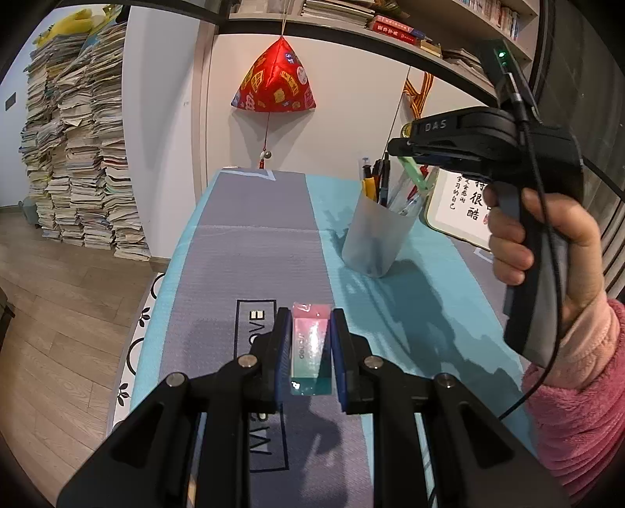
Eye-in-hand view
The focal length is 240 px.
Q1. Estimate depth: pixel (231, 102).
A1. 50.9 cm

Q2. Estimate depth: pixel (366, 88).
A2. 51.1 cm

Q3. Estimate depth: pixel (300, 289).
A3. 25.5 cm

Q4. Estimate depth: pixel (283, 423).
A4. 15.0 cm

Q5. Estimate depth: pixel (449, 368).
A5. 20.8 cm

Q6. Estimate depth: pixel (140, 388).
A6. 13.6 cm

